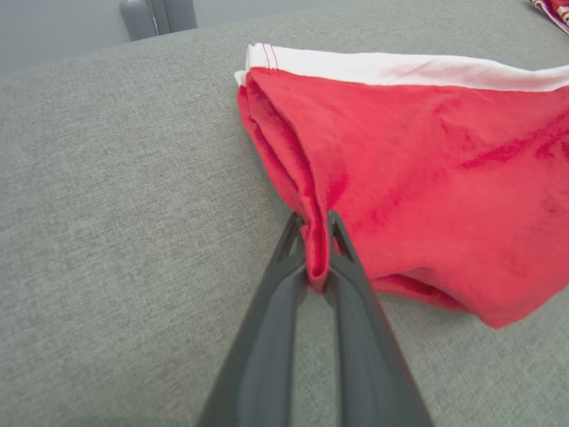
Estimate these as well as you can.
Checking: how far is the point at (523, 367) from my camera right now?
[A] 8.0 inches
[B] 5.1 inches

[B] 5.1 inches

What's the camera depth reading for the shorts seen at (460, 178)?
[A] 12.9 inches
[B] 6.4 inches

[B] 6.4 inches

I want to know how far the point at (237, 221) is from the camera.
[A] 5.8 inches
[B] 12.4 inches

[A] 5.8 inches

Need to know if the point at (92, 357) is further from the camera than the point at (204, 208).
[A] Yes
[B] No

[B] No

